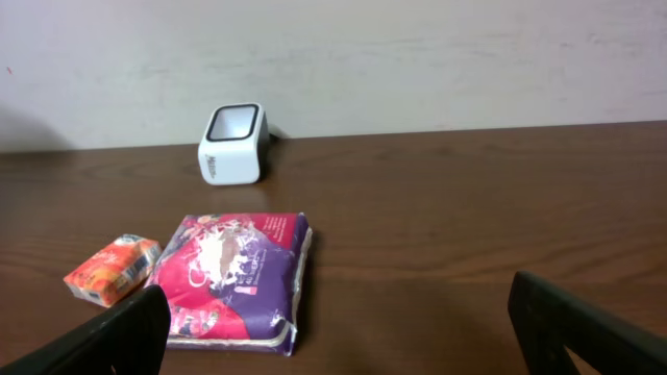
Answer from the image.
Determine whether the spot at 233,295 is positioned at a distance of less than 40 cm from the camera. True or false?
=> True
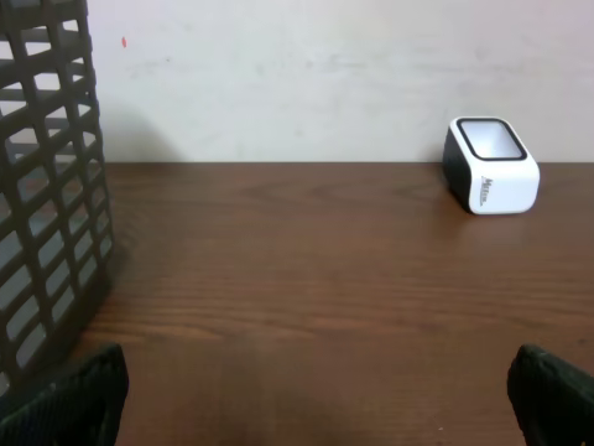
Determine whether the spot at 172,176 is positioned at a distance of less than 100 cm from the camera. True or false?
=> True
